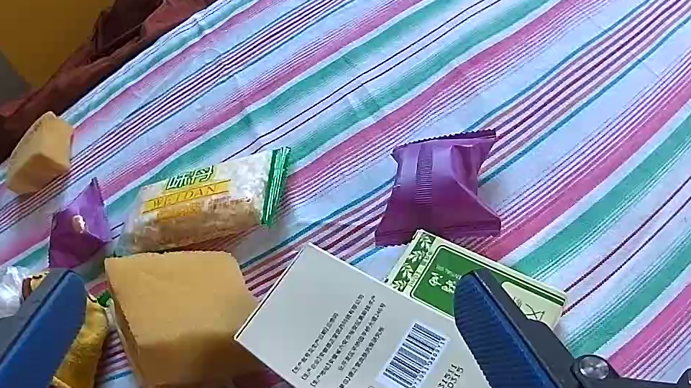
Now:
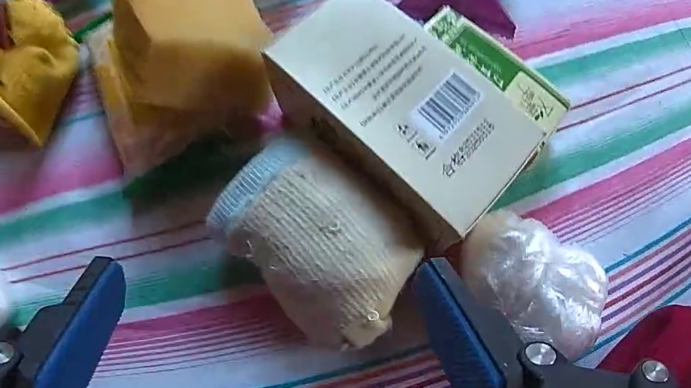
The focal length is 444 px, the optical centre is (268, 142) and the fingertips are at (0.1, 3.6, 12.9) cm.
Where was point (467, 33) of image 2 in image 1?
[443, 254]
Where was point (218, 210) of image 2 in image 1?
out of view
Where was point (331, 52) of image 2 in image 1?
[295, 330]
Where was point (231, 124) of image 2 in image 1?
[238, 382]
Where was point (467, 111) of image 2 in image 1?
[433, 361]
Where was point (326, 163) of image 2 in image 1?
out of view
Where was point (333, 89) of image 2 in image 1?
[302, 368]
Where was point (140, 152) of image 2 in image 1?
out of view
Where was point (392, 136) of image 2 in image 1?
out of view
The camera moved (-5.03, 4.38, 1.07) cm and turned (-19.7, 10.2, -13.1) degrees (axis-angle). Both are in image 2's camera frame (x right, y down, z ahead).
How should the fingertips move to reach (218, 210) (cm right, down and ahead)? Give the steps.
Match in image 1: out of view, so can't triangulate
Depth: about 16.3 cm
Right of the camera = (x - centre x) * depth / focal length = (218 - 268) * 16.3 / 444 = -1.8 cm
Down from the camera = (y - centre y) * depth / focal length = (210 - 142) * 16.3 / 444 = 2.5 cm
From the fingertips = (right, down, depth) - fingertips = (-1.8, 2.5, 16.3) - (0.1, 3.6, 12.9) = (-1.9, -1.1, 3.4) cm
If I closed now, would that point be between the fingertips? no
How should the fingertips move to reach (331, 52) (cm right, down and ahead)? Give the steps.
Match in image 1: (295, 330)
Lens distortion: small
With the camera's turn undone = (295, 330) rotated by (19.7, -10.2, 13.1) degrees = (193, 162)
Parallax in x = 193 - 331 = -138 px
Pixels from centre = 193 - 268 = -75 px
Depth = (focal length * move right - pixels from centre * move ahead) / parallax = (444 * (-5.03) - (-75) * 1.07) / (-138) = (-2233.32 - (-80.25)) / (-138) = -2153.07 / (-138) = 15.6 cm
Right of the camera = (x - centre x) * depth / focal length = (331 - 268) * 15.6 / 444 = 2.2 cm
Down from the camera = (y - centre y) * depth / focal length = (52 - 142) * 15.6 / 444 = -3.2 cm
From the fingertips = (right, down, depth) - fingertips = (2.2, -3.2, 15.6) - (0.1, 3.6, 12.9) = (2.1, -6.8, 2.7) cm
If I closed now, would that point be between the fingertips? no
